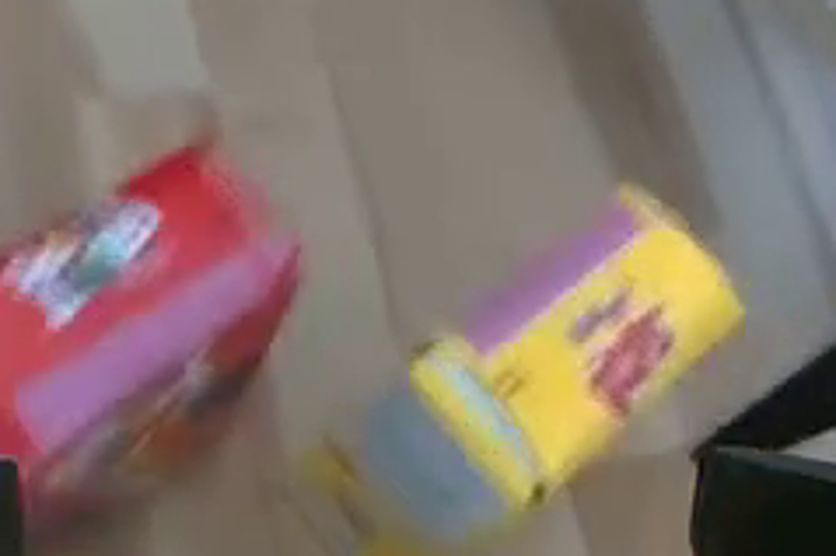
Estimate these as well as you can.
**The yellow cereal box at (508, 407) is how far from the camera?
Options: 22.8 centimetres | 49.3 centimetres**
22.8 centimetres

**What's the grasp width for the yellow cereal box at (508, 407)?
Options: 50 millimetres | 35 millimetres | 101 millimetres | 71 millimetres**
35 millimetres

